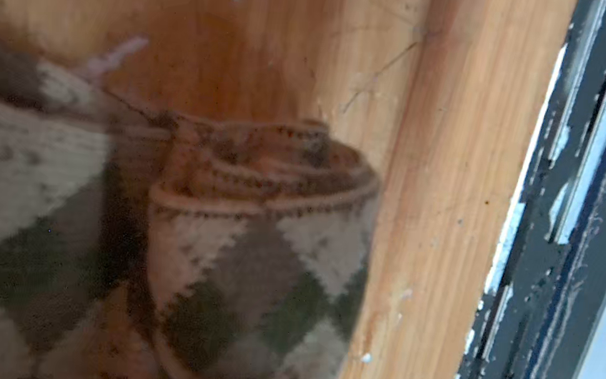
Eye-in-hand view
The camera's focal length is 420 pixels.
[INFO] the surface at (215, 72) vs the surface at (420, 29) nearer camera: The surface at (215, 72)
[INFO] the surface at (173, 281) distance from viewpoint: 6.4 centimetres
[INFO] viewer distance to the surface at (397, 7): 10.5 centimetres
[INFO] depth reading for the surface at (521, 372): 22.8 centimetres
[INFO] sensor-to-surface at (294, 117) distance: 9.7 centimetres
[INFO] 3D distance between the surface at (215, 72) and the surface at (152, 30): 1.4 centimetres
